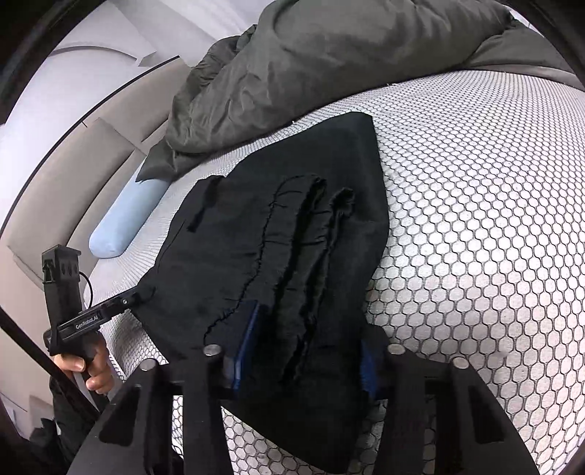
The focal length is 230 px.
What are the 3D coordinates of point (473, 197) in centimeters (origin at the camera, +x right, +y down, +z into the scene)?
(13.7, -4.2, 13.6)

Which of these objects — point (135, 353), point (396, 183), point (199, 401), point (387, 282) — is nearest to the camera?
point (199, 401)

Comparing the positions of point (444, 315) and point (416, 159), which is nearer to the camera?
point (444, 315)

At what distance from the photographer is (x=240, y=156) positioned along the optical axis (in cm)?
50.1

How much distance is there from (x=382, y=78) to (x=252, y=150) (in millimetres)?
335

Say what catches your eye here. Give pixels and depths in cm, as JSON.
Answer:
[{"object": "gathered waistband", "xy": [292, 249], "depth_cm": 14.3}, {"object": "pale blue bolster", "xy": [128, 219], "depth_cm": 66.5}]

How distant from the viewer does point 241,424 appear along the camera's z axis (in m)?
0.126

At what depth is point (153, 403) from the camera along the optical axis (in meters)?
0.047

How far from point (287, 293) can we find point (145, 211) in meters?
0.848

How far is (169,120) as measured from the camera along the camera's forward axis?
631mm

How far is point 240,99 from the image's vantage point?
0.466m

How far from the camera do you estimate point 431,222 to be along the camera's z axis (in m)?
0.147

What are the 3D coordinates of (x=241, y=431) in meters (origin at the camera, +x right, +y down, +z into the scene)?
(-0.043, 0.133, 0.121)

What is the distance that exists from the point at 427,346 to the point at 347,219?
103 millimetres

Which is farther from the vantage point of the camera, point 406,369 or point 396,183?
point 396,183

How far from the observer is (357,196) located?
16.8cm

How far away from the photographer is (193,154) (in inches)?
26.39

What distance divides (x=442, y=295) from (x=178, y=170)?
890mm
